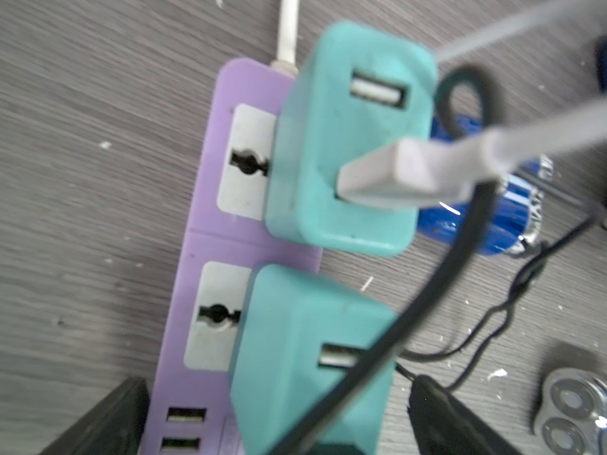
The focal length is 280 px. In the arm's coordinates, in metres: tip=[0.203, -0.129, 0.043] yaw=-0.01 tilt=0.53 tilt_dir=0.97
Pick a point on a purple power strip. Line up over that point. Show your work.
Purple power strip: at (226, 238)
Spot straight below the gripper: (251, 352)
Error right in the image ~ -0.016 m
Error up in the image ~ 0.051 m
Image right, in the arm's axes = (cos(yaw), sin(yaw)) = (cos(-0.01), sin(-0.01)) = (1.000, -0.010)
Image up, in the arm's axes = (-sin(yaw), cos(yaw)) = (0.010, 1.000)
Move = error right * image right + error up * image up = -0.016 * (1.000, -0.010) + 0.051 * (0.010, 1.000) = (-0.015, 0.051) m
Goal = tip + move = (0.203, -0.129) + (-0.015, 0.051) = (0.188, -0.078) m
Length of the move = sqrt((-0.015)**2 + 0.051**2) = 0.053 m
Lined up before moving (within 0.02 m)? 0.053 >= 0.02, so no
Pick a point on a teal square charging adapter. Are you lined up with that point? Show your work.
Teal square charging adapter: at (360, 98)
Spot straight below the gripper: (251, 352)
Error right in the image ~ 0.010 m
Error up in the image ~ 0.081 m
Image right, in the arm's axes = (cos(yaw), sin(yaw)) = (cos(-0.01), sin(-0.01)) = (1.000, -0.010)
Image up, in the arm's axes = (-sin(yaw), cos(yaw)) = (0.010, 1.000)
Move = error right * image right + error up * image up = 0.010 * (1.000, -0.010) + 0.081 * (0.010, 1.000) = (0.011, 0.081) m
Goal = tip + move = (0.203, -0.129) + (0.011, 0.081) = (0.214, -0.048) m
Length of the move = sqrt(0.011**2 + 0.081**2) = 0.082 m
Lined up (within 0.02 m)? 0.082 >= 0.02, so no
